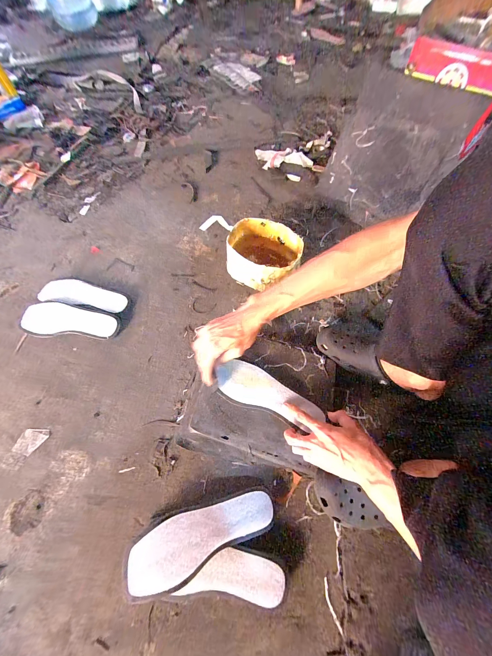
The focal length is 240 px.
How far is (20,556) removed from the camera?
0.436 meters

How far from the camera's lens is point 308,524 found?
453 mm

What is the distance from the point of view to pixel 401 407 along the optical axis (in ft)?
1.634

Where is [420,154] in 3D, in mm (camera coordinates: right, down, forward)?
(491, -488, 685)

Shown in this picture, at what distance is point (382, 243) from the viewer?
0.355m

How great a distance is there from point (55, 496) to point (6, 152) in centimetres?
111.2

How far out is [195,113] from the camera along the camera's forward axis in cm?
109.4

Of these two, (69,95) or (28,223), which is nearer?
(28,223)

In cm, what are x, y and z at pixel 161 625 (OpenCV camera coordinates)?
(-13.8, 48.9, 40.1)

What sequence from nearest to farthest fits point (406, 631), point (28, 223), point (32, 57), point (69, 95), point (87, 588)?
point (406, 631)
point (87, 588)
point (28, 223)
point (69, 95)
point (32, 57)

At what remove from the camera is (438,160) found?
2.225 feet

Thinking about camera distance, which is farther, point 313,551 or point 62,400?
point 62,400

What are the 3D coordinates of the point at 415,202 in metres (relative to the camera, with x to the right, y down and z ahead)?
(0.526, -0.389, 0.758)

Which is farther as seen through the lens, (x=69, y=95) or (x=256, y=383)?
(x=69, y=95)

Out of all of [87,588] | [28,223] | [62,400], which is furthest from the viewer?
[28,223]

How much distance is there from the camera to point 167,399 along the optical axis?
55.9 centimetres

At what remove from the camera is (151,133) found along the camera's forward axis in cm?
95.9

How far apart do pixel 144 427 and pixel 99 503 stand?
0.152 metres

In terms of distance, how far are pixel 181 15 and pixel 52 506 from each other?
7.488 feet

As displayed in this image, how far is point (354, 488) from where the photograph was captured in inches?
16.75

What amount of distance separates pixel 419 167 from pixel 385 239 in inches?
22.23

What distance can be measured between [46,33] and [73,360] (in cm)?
184.5

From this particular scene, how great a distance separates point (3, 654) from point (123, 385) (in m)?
0.437
